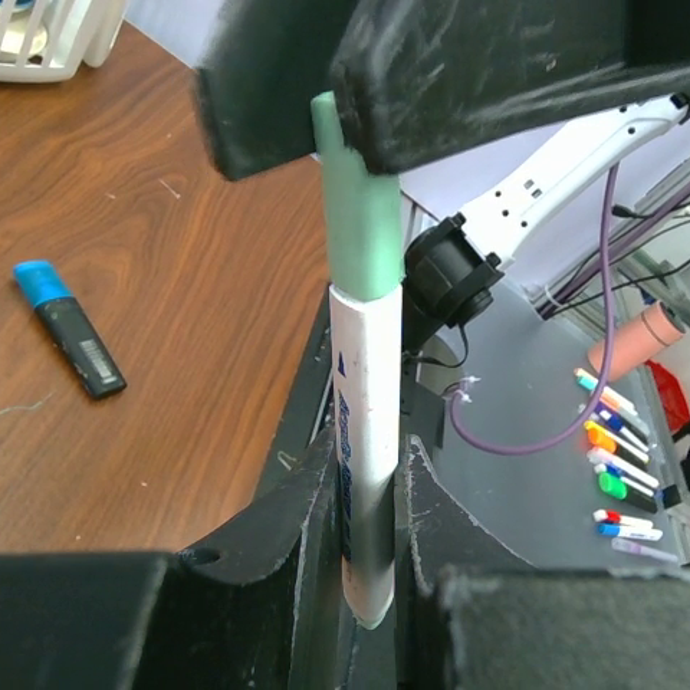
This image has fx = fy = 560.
For someone opposite the camera, to bring the blue cap near x=39, y=281 closer to the green cap near x=611, y=485, should I say move it to your right or left?
1: left
2: right
1
If something were placed exactly halfway between the blue cap near x=39, y=281 and the green cap near x=611, y=485, would it appear to the right of the blue cap near x=39, y=281?
1: yes
2: no
1
If a photographer sorted just the green cap near x=611, y=485 and the blue cap near x=39, y=281 into near and far layers, would the green cap near x=611, y=485 go in the background or the foreground?
1: the foreground
2: the background
2
To make the green cap near x=611, y=485 as far from the camera as the blue cap near x=39, y=281, which way would the green cap near x=611, y=485 need to move, toward the camera or away from the camera?
1: away from the camera
2: toward the camera
2
